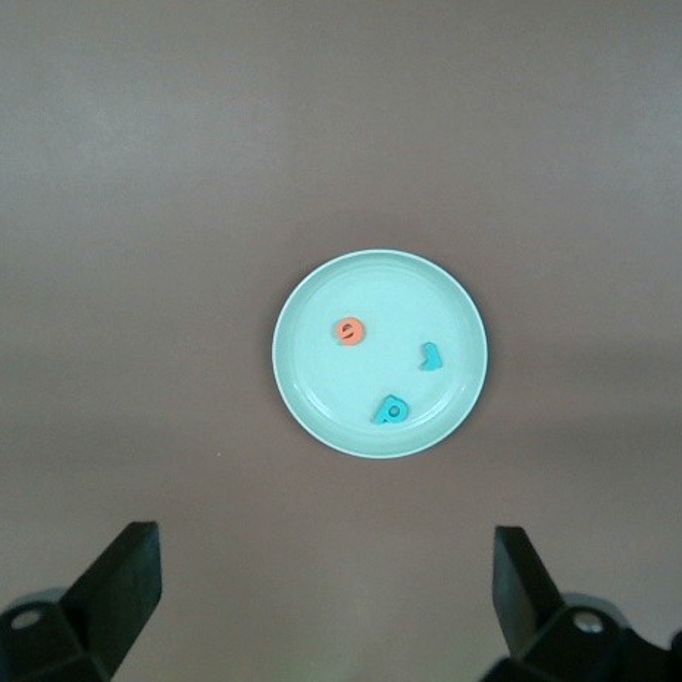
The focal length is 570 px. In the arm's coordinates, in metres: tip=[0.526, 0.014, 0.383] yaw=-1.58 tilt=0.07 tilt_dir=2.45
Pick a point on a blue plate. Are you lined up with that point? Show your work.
Blue plate: at (419, 357)
Spot straight below the gripper: (372, 326)
Offset right in the image ≈ 0.045 m
Offset up in the image ≈ -0.032 m
Image right, in the arm's axes = (cos(yaw), sin(yaw)) = (cos(-1.58), sin(-1.58)) = (-0.009, -1.000)
Image up, in the arm's axes = (-sin(yaw), cos(yaw)) = (1.000, -0.009)
Move = offset right · image right + offset up · image up = 0.045 · (-0.009, -1.000) + (-0.032) · (1.000, -0.009) = (-0.032, -0.045) m
New position = tip + move = (0.526, 0.014) + (-0.032, -0.045) = (0.494, -0.031) m
Length of the move = √((-0.032)² + (-0.045)²) = 0.055 m
Lined up (within 0.02 m)? 0.055 ≥ 0.02, so no
